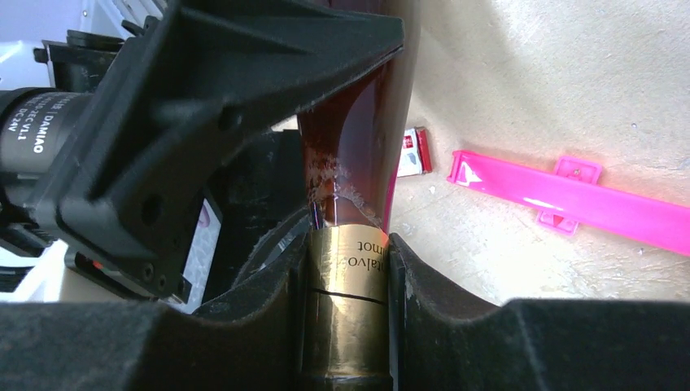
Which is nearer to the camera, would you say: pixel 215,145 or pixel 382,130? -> pixel 215,145
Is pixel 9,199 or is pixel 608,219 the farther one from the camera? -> pixel 608,219
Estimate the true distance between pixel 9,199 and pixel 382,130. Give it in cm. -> ~13.4 centimeters
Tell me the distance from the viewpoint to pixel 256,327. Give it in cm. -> ~6.3 centimeters
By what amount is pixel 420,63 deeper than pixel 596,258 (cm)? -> ~4.3 centimeters
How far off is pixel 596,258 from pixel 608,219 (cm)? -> ~3.9 centimeters
